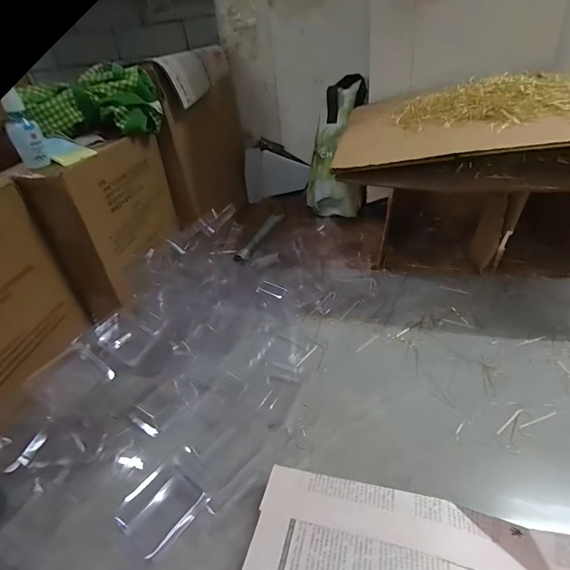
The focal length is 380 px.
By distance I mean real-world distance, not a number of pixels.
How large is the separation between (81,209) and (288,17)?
0.685m

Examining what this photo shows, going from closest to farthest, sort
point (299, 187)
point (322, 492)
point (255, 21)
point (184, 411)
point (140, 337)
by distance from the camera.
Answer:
point (322, 492) < point (184, 411) < point (140, 337) < point (255, 21) < point (299, 187)

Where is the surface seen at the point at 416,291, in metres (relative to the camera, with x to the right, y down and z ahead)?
(0.230, 0.011, 0.662)

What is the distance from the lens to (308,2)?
84.9 centimetres

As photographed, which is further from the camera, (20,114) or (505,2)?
(505,2)

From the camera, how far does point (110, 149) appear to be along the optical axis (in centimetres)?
61.6

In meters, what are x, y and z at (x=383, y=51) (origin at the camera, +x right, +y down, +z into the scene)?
(0.198, -0.470, 0.762)

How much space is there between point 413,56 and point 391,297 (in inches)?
19.55

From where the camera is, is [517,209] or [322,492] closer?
[322,492]

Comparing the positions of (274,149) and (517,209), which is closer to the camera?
(517,209)

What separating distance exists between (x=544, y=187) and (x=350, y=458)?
1.490 ft

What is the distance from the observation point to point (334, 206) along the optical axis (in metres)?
0.936

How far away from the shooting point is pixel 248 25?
91.5cm

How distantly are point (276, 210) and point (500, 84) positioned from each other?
544 mm

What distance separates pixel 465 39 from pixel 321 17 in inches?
12.78

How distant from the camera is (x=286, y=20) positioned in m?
0.883

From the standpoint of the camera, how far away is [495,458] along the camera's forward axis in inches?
16.19

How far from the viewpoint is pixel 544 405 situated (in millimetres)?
455

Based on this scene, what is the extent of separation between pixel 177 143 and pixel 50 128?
225mm

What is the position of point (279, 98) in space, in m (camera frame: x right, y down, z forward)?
(-0.013, -0.482, 0.978)

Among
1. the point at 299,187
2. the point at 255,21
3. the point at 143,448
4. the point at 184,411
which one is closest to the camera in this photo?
the point at 143,448

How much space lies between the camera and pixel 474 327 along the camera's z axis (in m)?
0.576

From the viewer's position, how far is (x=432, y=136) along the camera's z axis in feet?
1.879
